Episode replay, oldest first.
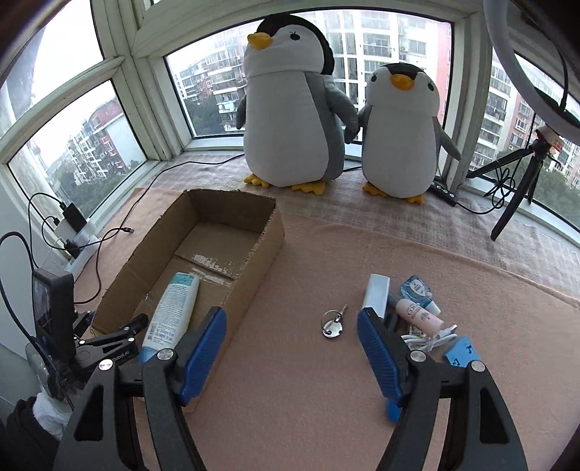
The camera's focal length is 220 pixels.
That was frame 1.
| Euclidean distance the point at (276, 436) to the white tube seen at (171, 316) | 170mm. |
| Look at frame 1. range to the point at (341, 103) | 264mm. |
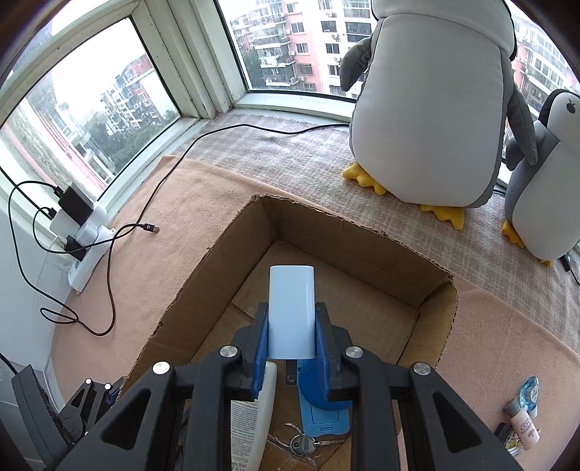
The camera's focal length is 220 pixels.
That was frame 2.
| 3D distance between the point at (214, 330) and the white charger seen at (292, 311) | 120mm. |
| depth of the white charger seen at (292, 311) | 107mm. |
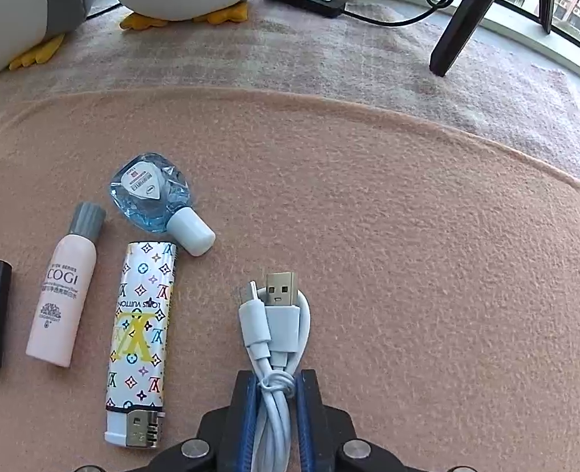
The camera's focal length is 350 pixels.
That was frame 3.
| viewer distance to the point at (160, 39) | 223mm. |
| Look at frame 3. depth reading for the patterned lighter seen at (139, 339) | 117mm. |
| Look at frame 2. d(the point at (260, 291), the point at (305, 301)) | 97mm. |
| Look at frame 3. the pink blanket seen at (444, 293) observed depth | 140mm. |
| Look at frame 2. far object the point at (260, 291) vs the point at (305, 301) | The point at (260, 291). |
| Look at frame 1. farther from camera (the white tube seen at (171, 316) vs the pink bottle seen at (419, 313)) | The white tube. |
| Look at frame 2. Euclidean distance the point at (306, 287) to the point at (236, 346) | 46mm. |
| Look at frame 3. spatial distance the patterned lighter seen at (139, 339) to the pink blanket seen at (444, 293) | 125mm. |
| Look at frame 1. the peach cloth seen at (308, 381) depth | 195mm. |
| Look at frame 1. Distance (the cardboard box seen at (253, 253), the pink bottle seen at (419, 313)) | 173mm. |
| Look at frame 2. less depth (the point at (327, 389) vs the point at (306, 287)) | The point at (327, 389). |
